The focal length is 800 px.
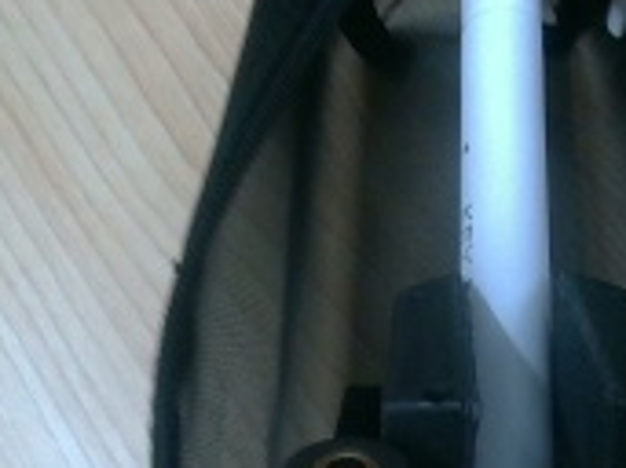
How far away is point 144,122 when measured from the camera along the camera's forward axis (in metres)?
0.21

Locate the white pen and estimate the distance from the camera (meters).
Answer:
[507, 221], 0.113 meters

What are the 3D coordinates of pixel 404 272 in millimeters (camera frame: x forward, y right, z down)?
(179, 21, 9)

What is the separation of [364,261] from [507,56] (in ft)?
0.22

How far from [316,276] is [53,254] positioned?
62 millimetres

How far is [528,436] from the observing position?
3.72 inches

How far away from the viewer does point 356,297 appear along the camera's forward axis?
17.9cm

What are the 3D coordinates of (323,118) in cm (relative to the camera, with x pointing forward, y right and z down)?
(19.2, 0.3, -2.7)

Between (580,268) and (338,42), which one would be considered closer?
(580,268)

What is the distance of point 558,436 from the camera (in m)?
0.09

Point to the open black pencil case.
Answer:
(283, 239)

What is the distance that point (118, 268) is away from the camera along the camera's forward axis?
0.626ft

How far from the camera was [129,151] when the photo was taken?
203 millimetres

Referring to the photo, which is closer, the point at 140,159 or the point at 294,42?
the point at 294,42

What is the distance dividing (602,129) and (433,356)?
12.0 centimetres

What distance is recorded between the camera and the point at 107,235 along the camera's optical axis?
7.67 inches

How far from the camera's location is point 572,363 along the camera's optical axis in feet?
0.29

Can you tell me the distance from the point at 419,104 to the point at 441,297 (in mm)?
103

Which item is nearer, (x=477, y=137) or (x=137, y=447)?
(x=477, y=137)
